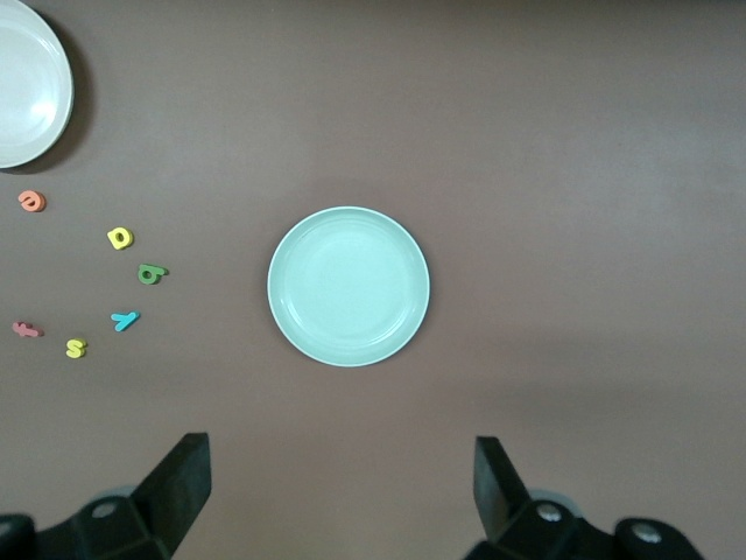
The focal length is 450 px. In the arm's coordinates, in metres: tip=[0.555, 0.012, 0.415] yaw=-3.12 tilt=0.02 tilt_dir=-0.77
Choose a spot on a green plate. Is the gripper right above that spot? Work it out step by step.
Green plate: at (349, 286)
Spot straight below the gripper: (369, 295)
Offset right in the image ≈ -0.026 m
Offset up in the image ≈ 0.013 m
Image right, in the arm's axes = (cos(yaw), sin(yaw)) = (cos(-3.12), sin(-3.12)) = (-1.000, -0.022)
Image up, in the arm's axes = (-sin(yaw), cos(yaw)) = (0.022, -1.000)
Move = offset right · image right + offset up · image up = -0.026 · (-1.000, -0.022) + 0.013 · (0.022, -1.000) = (0.026, -0.012) m
Goal = tip + move = (0.555, 0.012) + (0.026, -0.012) = (0.581, 0.000) m
Length of the move = √(0.026² + (-0.012)²) = 0.029 m
Lined up (within 0.02 m)? 0.029 ≥ 0.02, so no
